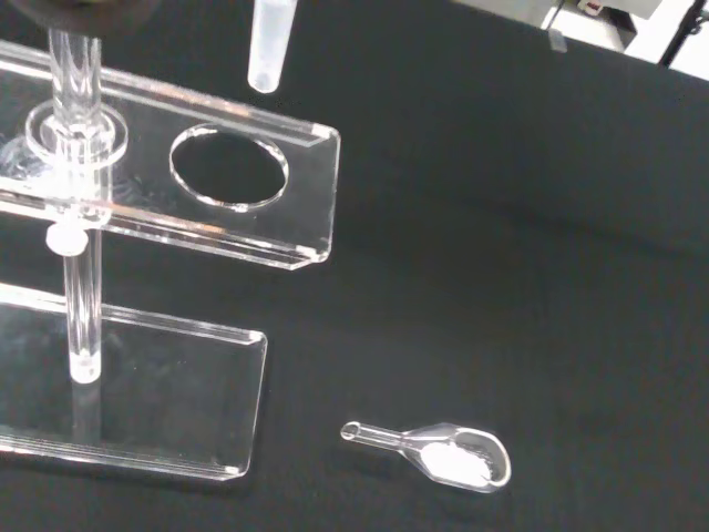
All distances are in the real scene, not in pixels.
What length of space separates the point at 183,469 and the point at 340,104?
36.4cm

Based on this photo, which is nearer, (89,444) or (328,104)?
(89,444)

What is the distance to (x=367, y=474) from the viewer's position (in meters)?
0.40

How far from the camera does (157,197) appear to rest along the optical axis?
0.809 ft

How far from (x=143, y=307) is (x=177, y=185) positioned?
198 millimetres

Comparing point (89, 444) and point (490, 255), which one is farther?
point (490, 255)

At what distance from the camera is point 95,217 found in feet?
0.79

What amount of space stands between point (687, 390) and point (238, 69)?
459mm

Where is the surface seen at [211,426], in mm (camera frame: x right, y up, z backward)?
(-85, -92, -393)

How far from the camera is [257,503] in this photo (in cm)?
37.5

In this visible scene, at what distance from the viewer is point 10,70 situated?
25.6cm

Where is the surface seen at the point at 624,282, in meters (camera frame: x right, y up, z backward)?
(0.227, -0.013, -0.581)

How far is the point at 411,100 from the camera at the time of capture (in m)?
0.66

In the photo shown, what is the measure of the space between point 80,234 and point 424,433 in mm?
241

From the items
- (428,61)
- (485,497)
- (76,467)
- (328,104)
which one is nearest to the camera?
(76,467)

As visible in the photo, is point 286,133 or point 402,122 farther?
point 402,122

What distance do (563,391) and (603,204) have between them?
0.753 feet

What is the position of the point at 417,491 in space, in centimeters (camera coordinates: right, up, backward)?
(3.6, -13.4, -40.7)

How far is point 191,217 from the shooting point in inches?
9.67

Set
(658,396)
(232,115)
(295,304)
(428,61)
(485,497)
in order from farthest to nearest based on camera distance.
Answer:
1. (428,61)
2. (658,396)
3. (295,304)
4. (485,497)
5. (232,115)

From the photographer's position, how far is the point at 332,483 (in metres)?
0.39

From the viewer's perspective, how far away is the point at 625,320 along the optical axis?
55.1cm
